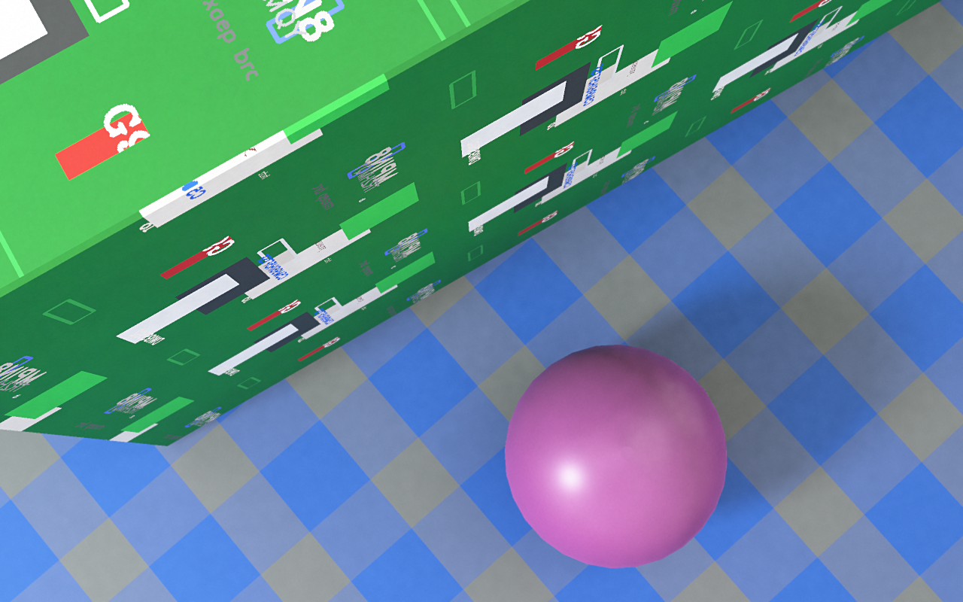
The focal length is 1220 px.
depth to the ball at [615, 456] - 28.6 cm
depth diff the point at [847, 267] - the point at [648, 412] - 6.0 cm
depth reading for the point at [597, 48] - 20.9 cm
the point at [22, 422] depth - 23.1 cm
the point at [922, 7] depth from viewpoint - 35.3 cm
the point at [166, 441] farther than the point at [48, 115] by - 16.9 cm
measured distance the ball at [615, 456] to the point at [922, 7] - 16.8 cm
